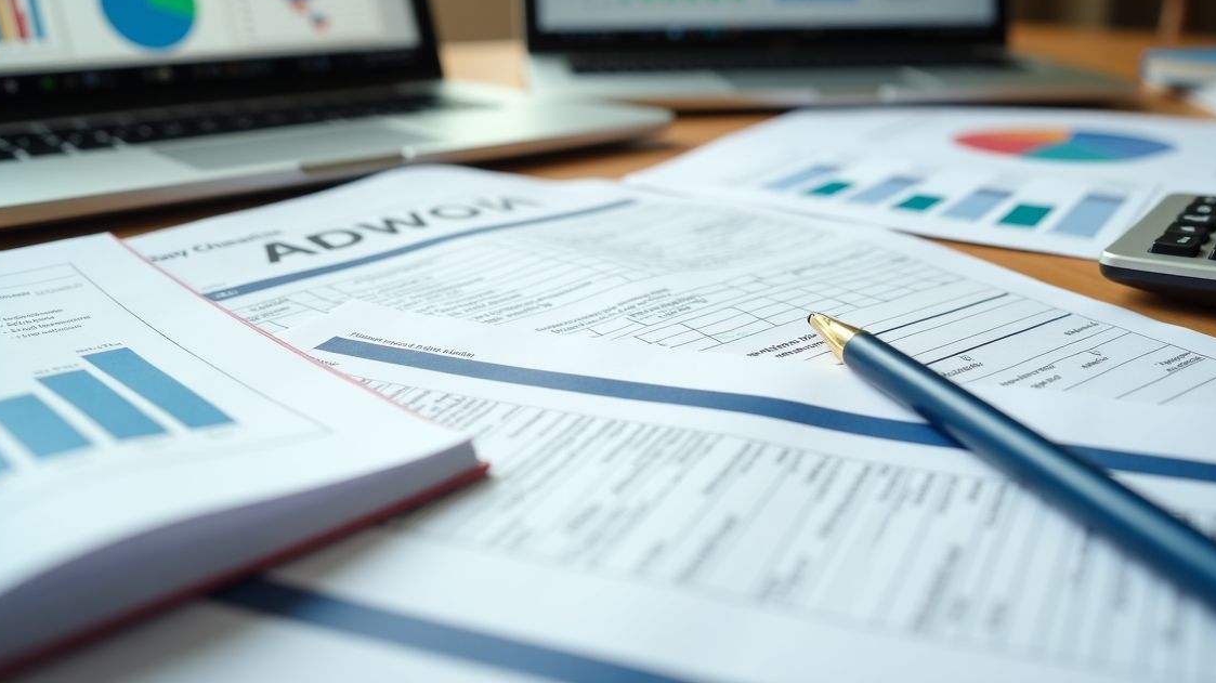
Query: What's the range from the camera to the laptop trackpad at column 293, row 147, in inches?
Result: 15.0 in
